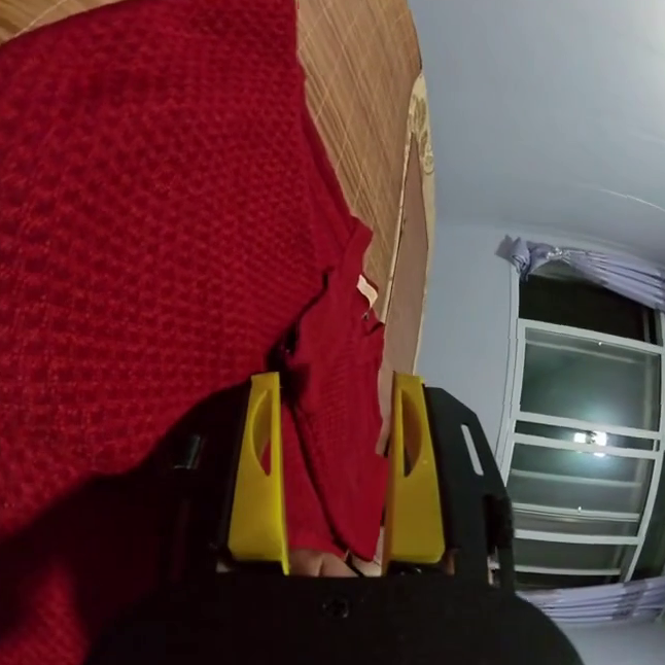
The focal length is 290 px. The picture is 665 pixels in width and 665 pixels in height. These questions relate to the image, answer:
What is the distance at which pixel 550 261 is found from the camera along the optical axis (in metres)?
2.083

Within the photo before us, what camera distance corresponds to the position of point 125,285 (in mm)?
89

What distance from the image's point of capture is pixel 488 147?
1.607 meters

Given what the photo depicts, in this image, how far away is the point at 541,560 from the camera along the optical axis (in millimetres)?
1430

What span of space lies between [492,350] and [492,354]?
32 mm

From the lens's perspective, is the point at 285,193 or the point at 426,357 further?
the point at 426,357

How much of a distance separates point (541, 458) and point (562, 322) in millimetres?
1140

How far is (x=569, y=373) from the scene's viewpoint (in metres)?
1.858

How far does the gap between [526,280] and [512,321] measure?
520 millimetres

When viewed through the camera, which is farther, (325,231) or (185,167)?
(325,231)

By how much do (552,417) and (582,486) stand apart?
2.088 ft

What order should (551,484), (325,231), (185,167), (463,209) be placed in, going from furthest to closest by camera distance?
(463,209), (551,484), (325,231), (185,167)

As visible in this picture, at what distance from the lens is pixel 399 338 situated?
0.782 meters

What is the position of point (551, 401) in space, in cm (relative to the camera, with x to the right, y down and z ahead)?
(171.0, 47.5, 182.8)

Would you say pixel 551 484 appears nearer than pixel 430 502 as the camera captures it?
No

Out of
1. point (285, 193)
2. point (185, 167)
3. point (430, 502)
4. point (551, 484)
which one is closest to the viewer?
point (430, 502)

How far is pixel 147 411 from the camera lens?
0.100 m

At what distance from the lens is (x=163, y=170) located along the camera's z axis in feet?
0.305

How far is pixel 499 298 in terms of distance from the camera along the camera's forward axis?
83.94 inches

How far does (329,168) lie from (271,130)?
0.340ft

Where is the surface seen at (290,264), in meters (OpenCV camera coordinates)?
(-0.028, -0.046, 0.193)

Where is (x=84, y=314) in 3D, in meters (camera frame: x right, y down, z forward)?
(-0.079, -0.009, 0.074)

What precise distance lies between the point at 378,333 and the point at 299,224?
0.905 ft
